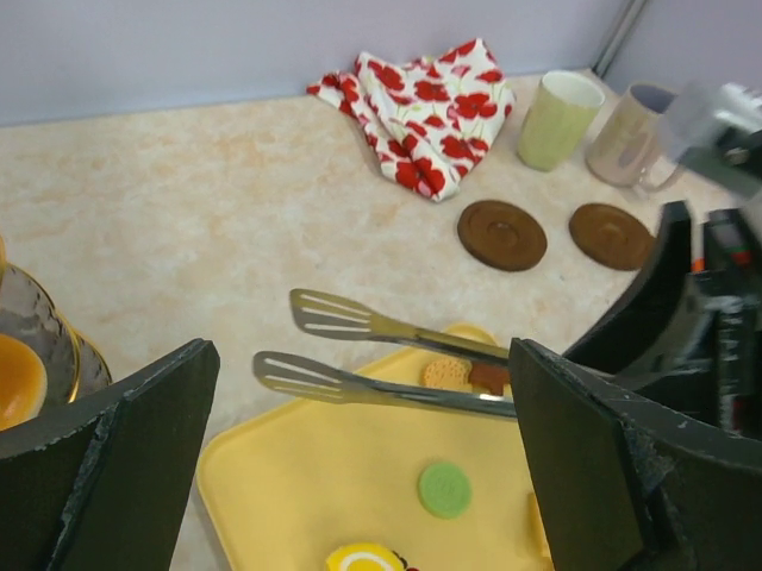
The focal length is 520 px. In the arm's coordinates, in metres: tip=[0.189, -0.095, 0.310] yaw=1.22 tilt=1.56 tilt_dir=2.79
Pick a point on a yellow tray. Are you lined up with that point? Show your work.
Yellow tray: at (308, 472)
Going straight down, the gripper lands at: (301, 564)
Gap right in the image ~ 0.001 m
Gap up in the image ~ 0.066 m
Image right, in the arm's axes = (cos(yaw), sin(yaw)) = (cos(1.22), sin(1.22)) = (0.344, 0.939)
Image up, in the arm's axes = (-sin(yaw), cos(yaw)) = (-0.939, 0.344)
Move = gap right * image right + gap up * image up = 0.001 * (0.344, 0.939) + 0.066 * (-0.939, 0.344) = (-0.062, 0.024) m
Target = tip + move = (0.189, -0.095) + (-0.062, 0.024) = (0.127, -0.071) m
Distance to move = sqrt((-0.062)**2 + 0.024**2) = 0.066 m
Lined up (within 0.02 m)? 0.066 >= 0.02, so no
